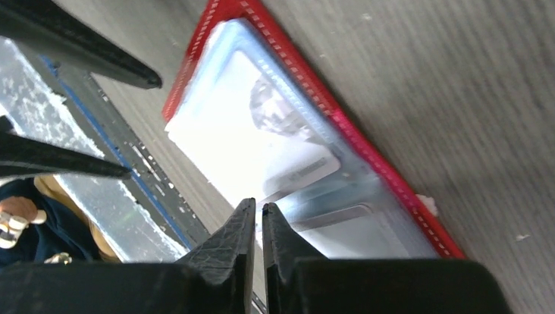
<question>Let me know the depth of the spot at (x=520, y=265).</question>
<answer>It's roughly 10.2 cm from the lens.</answer>
<question>Okay, the spot at (x=176, y=218) versus the spot at (x=175, y=87): which one's closer to the camera?</question>
<answer>Going with the spot at (x=175, y=87).</answer>
<question>If I drew a straight line from the spot at (x=176, y=284) to the spot at (x=176, y=218), how long would it be?</question>
<answer>Straight line: 28.1 cm.</answer>
<question>Distance, the spot at (x=175, y=87) to the spot at (x=155, y=23)?</question>
<answer>My estimate is 3.1 cm.</answer>
<question>For the spot at (x=155, y=23) and the spot at (x=209, y=211), whose distance to the camera is larger?</question>
<answer>The spot at (x=209, y=211) is further.</answer>
